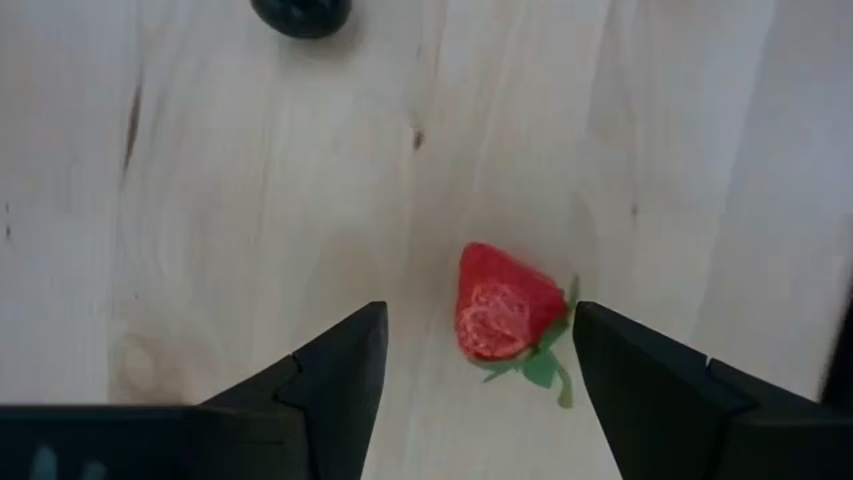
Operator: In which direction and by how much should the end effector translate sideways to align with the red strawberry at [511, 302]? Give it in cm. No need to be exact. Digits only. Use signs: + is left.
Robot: -1
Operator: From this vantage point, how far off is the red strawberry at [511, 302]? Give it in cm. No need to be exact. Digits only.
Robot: 11
